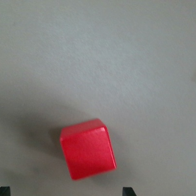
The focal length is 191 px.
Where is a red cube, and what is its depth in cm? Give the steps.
Position in the image: (87, 150)
Endpoints: (64, 155), (110, 143)
Size in pixels = sqrt((110 - 64)**2 + (155 - 143)**2) = 48 px
True size ~ 4.9 cm
Depth = focal length * true size / size in pixels = 191 * 4.9 / 48 = 19.5 cm
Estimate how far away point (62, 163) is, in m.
0.244
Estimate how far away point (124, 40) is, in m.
0.221
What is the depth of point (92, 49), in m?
0.221
